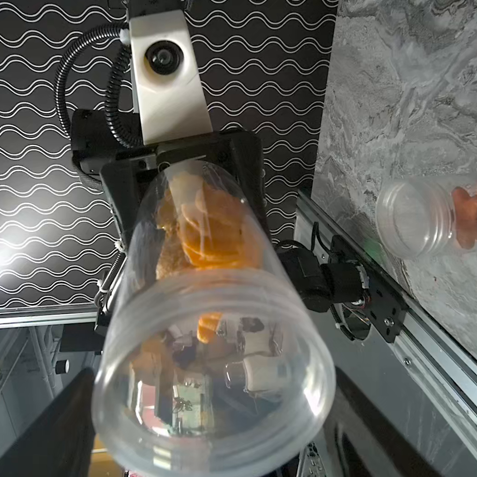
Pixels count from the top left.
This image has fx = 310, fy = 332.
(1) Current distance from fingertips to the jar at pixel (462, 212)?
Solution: 27.0 cm
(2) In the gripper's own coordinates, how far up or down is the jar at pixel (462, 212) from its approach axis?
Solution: down: 2.9 cm
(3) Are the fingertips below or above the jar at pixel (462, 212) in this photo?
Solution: below
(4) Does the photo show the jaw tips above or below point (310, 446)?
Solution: above
